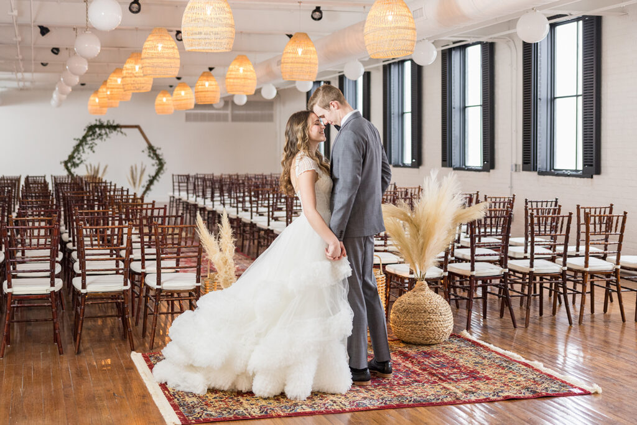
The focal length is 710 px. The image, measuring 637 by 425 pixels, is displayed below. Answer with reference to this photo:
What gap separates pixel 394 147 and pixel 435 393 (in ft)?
34.4

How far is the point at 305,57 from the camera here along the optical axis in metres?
7.25

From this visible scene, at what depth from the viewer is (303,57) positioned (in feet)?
23.7

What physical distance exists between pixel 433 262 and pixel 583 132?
14.3 ft

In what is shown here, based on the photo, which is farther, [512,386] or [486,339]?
[486,339]

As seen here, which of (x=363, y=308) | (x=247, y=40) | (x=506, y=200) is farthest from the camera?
(x=247, y=40)

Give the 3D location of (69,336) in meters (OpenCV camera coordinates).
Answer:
(-1.89, 0.94, 5.41)

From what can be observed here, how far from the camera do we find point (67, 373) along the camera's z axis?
4457 mm

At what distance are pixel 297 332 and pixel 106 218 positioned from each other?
10.9 ft

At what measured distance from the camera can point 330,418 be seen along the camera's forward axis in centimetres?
366

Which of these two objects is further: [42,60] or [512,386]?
[42,60]

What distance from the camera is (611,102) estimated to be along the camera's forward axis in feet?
27.7

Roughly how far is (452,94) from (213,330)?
882 cm

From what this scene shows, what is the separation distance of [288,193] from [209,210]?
26.6 feet

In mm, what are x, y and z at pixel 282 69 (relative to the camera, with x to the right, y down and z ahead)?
(-377, -1483, 7367)

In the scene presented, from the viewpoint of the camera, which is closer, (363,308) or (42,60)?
(363,308)

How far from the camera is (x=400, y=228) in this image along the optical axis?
5.03 m

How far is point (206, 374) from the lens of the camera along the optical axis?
403 centimetres

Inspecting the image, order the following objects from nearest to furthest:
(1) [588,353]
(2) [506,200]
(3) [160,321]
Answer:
(1) [588,353], (3) [160,321], (2) [506,200]

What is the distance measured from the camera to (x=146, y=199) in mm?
21359

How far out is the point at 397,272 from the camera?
5660 millimetres

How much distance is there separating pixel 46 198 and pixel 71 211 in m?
2.60

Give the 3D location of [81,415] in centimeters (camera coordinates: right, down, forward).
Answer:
(-124, 106, 371)
